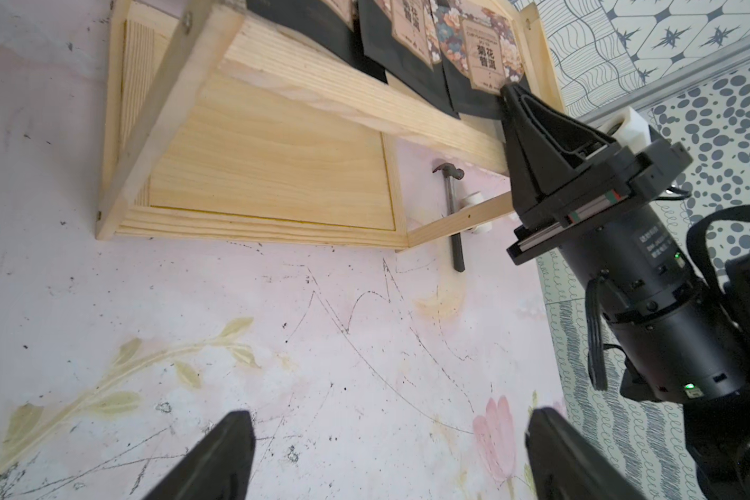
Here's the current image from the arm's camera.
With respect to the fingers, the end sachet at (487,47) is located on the right.
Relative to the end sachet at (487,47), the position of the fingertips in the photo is lower.
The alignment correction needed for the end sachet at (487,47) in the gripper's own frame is 0.071 meters right and 0.081 meters up.
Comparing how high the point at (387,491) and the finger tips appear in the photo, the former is lower.
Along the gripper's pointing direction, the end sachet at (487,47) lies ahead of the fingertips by 0.227 meters.
